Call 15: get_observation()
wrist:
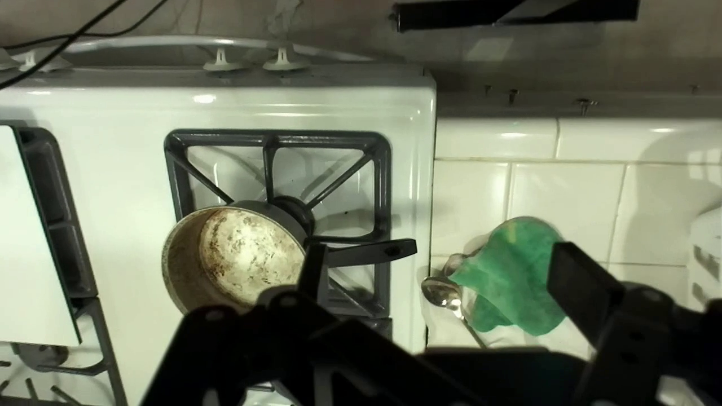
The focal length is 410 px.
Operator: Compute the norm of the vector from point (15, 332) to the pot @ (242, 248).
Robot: about 382 millimeters
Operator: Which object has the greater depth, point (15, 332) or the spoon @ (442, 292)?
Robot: point (15, 332)
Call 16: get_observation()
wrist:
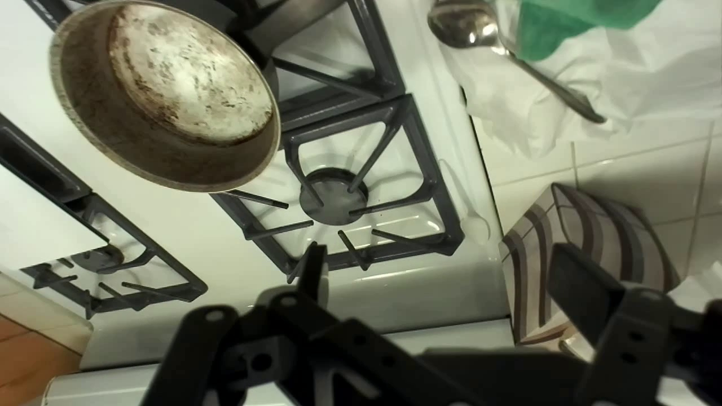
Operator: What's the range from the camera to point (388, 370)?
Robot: about 81 millimeters
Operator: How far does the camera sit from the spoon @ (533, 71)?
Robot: about 335 millimeters
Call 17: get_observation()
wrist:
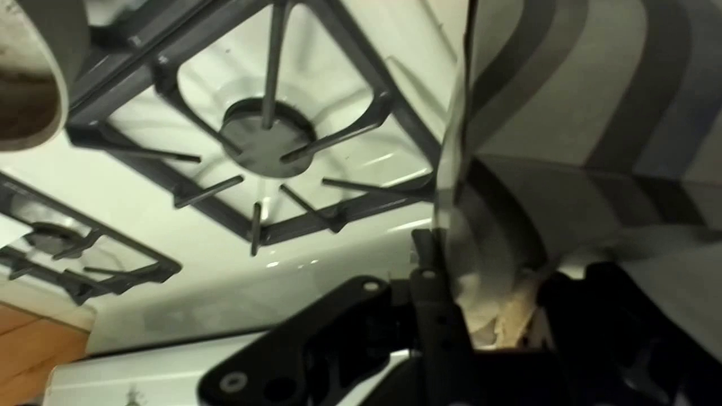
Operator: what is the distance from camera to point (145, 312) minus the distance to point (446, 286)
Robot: about 606 millimeters
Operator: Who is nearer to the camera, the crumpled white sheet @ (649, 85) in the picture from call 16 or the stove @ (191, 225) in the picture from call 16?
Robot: the crumpled white sheet
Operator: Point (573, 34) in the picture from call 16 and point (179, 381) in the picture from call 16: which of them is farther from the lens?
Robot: point (573, 34) in the picture from call 16
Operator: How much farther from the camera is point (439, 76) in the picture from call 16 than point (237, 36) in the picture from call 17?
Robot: 65 millimeters
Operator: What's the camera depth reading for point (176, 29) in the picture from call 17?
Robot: about 265 millimeters
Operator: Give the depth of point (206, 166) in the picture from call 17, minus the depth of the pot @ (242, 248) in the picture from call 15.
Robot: -101 millimeters
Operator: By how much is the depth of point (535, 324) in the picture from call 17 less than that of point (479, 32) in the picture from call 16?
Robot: 225 millimeters
